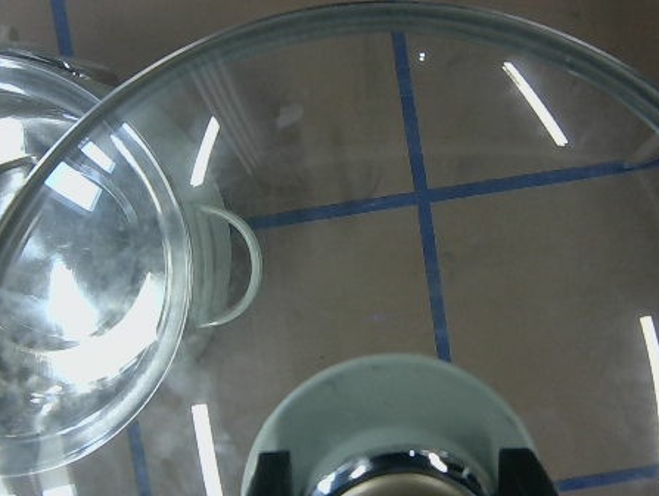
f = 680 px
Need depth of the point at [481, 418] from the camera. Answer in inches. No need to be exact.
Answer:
roughly 6 inches
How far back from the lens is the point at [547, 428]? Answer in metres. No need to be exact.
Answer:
roughly 0.52 metres
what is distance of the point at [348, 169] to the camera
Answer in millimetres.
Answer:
roughly 491 millimetres
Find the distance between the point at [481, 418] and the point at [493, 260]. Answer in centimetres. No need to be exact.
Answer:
roughly 37 centimetres
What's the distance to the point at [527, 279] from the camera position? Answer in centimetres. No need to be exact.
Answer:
roughly 51 centimetres
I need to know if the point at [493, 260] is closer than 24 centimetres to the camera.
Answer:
no
